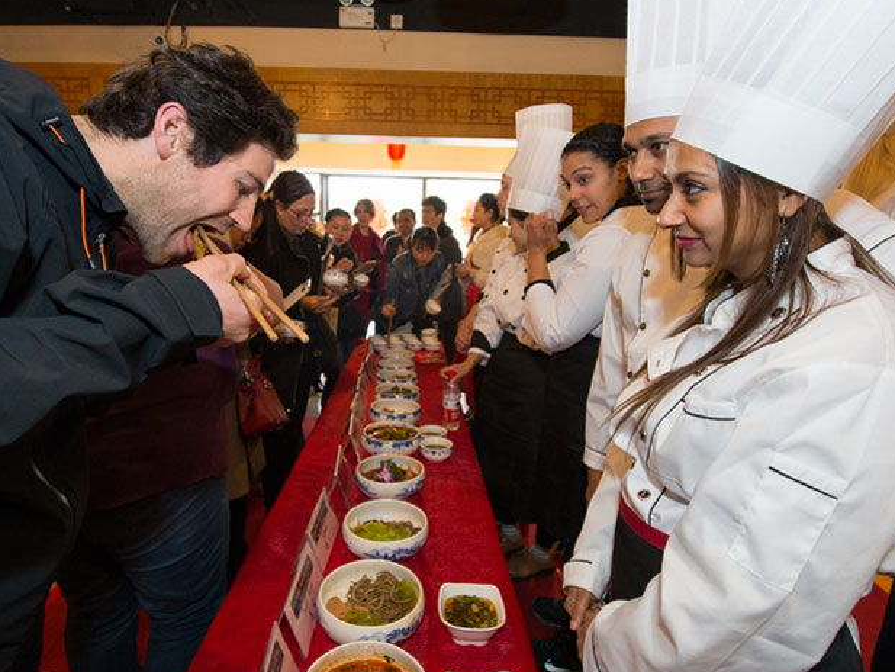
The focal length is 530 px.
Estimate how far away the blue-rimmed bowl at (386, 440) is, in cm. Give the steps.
Edge pixels: (361, 438), (419, 438)
Physical span ≈ 20.3 cm
Span in the image = 419 − 361 = 58 px
Distance from the camera = focal length × physical span / span in the image = 530 × 20.3 / 58 = 185.5 cm
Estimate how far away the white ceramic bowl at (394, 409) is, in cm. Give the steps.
Edge pixels: (369, 409), (420, 412)
Physical span ≈ 22.1 cm
Span in the image = √((420 − 369)² + (412 − 409)²) = 51 px
Distance from the camera = focal length × physical span / span in the image = 530 × 22.1 / 51 = 229.7 cm
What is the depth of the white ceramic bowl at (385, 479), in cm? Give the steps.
Edge pixels: (355, 477), (425, 477)
Physical span ≈ 20.3 cm
Span in the image = 425 − 355 = 70 px
Distance from the camera = focal length × physical span / span in the image = 530 × 20.3 / 70 = 153.7 cm
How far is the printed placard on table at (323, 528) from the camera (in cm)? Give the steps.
Edge pixels: (325, 488), (324, 568)
Physical span ≈ 18.3 cm
Span in the image = √((325 − 324)² + (568 − 488)²) = 80 px
Distance from the camera = focal length × physical span / span in the image = 530 × 18.3 / 80 = 121.2 cm
